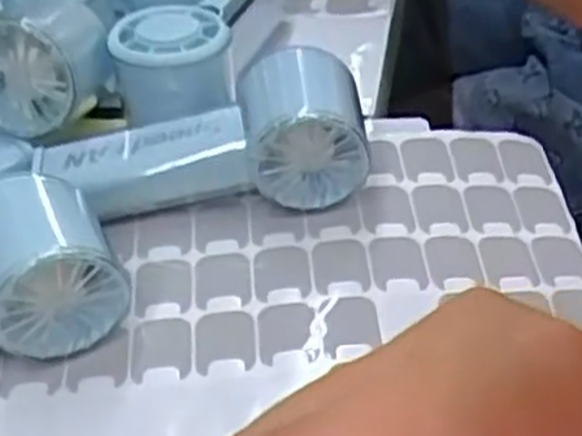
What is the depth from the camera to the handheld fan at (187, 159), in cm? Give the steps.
Opposite edges: (96, 214), (361, 105)
Actual span across the line of sight ~ 13.4 cm
Span in the image = sqrt((361 - 96)**2 + (214 - 105)**2) = 287 px
Focal length ~ 920 px
Depth = focal length * actual span / span in the image = 920 * 13.4 / 287 = 43.0 cm
